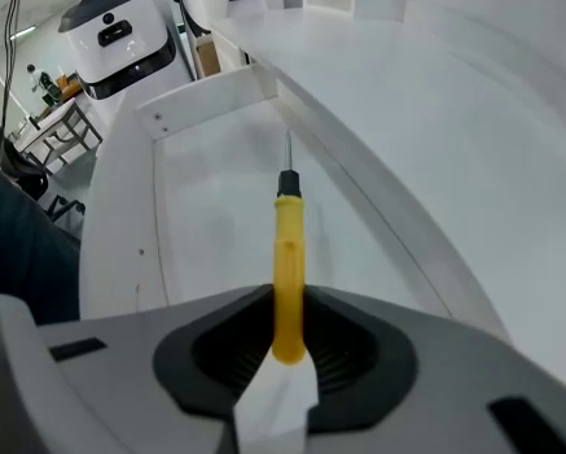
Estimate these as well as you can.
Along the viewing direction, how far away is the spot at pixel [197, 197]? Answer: About 27.4 centimetres.
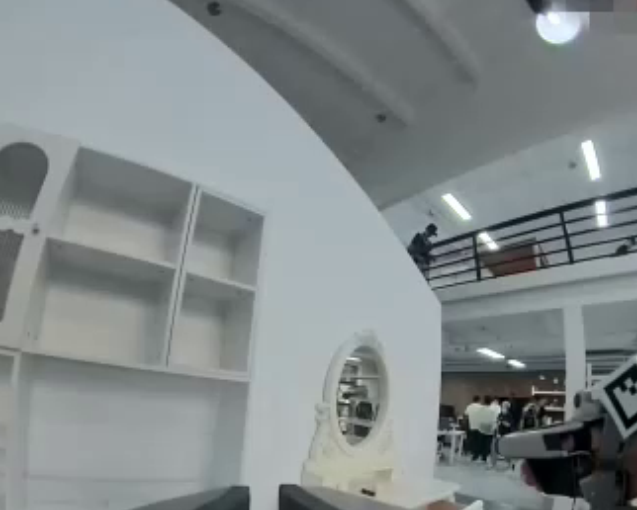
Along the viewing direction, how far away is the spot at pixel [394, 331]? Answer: About 198.5 centimetres.
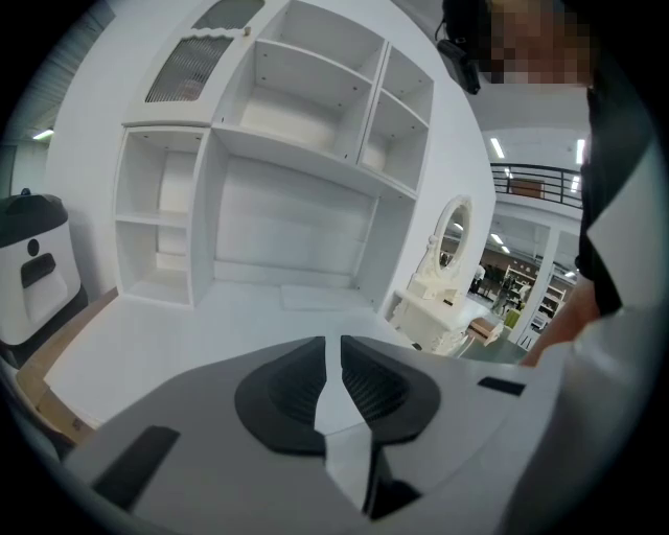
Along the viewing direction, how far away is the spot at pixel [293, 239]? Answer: About 67.8 centimetres.
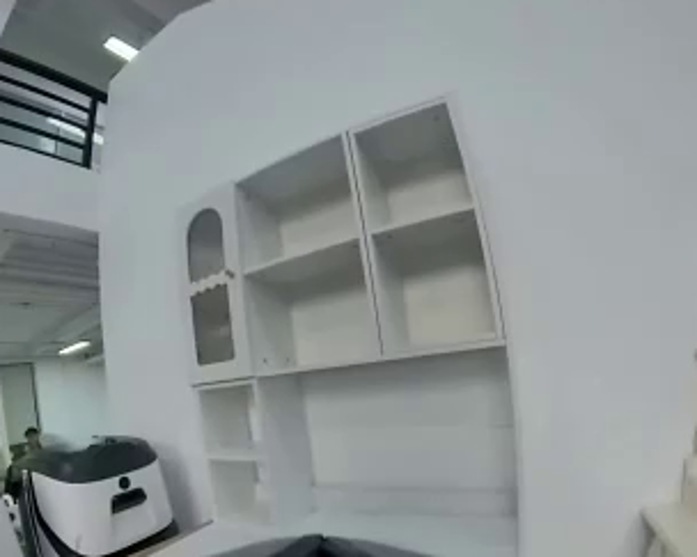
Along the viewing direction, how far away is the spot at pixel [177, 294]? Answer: About 153.0 centimetres.
